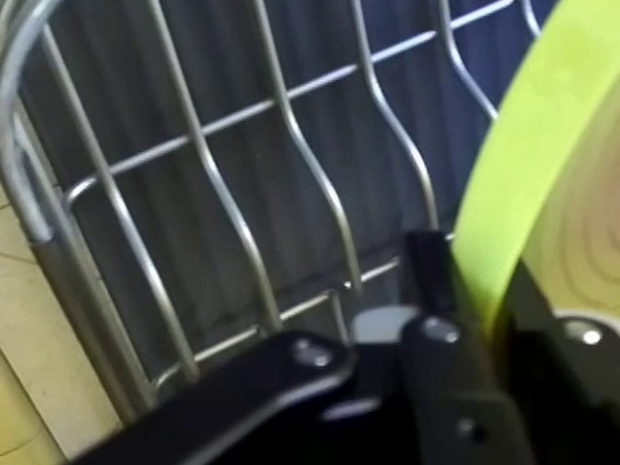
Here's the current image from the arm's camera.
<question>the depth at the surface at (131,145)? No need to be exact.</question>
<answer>28cm</answer>
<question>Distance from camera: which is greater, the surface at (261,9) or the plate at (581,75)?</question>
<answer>The surface at (261,9)</answer>
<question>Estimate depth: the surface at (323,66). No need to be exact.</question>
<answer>29cm</answer>
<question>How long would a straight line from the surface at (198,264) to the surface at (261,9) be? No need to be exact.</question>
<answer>9cm</answer>
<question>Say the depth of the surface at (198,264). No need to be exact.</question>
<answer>31cm</answer>
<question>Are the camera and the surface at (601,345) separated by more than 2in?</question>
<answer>Yes</answer>
